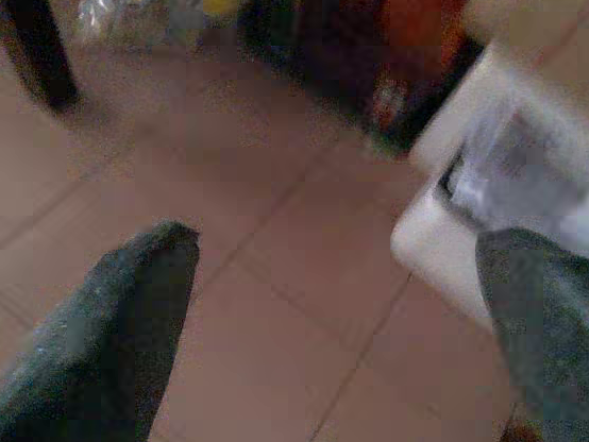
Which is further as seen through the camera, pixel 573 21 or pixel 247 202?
pixel 247 202

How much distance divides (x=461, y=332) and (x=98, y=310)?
83.8 centimetres

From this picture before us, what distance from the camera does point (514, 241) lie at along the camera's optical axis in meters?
0.088

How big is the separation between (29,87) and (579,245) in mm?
961

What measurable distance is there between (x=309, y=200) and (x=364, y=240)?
13.2 cm

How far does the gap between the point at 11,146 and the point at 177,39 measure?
0.384 meters

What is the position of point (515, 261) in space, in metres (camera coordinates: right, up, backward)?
(0.044, -0.008, -0.084)

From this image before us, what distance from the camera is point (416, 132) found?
923 mm

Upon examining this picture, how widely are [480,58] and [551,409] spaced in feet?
2.507

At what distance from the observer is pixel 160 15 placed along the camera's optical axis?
849 millimetres

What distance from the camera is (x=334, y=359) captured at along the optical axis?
73.8 cm

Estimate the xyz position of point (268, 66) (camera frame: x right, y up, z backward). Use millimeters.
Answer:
(-59, 350, -975)

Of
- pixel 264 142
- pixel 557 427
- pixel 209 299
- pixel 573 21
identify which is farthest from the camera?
pixel 264 142

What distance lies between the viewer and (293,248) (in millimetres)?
806

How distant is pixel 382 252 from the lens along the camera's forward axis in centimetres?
83.2

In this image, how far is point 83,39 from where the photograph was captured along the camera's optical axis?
895mm

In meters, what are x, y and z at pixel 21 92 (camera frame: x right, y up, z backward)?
(-0.526, 0.247, -0.842)

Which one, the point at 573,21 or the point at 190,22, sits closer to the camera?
the point at 573,21

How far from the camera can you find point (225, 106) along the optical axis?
90.0cm

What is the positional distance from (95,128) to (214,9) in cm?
32.1

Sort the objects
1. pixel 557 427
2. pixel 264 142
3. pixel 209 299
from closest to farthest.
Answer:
pixel 557 427, pixel 209 299, pixel 264 142

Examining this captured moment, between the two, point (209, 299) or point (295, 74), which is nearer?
point (209, 299)

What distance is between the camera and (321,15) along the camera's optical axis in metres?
0.848
